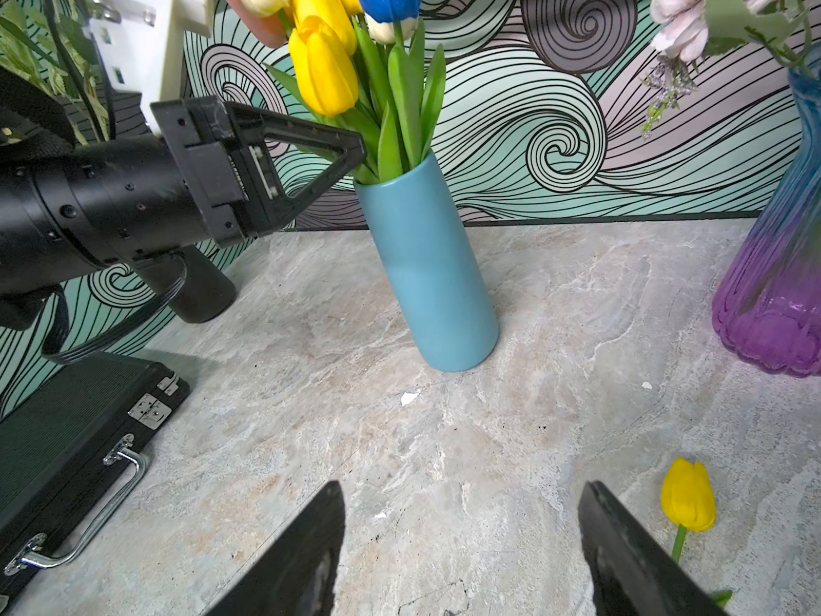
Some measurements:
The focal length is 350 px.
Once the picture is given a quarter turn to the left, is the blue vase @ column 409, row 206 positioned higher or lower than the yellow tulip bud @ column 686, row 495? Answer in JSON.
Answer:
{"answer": "lower"}
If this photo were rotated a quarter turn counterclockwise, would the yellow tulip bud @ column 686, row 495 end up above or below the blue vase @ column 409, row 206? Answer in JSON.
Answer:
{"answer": "above"}
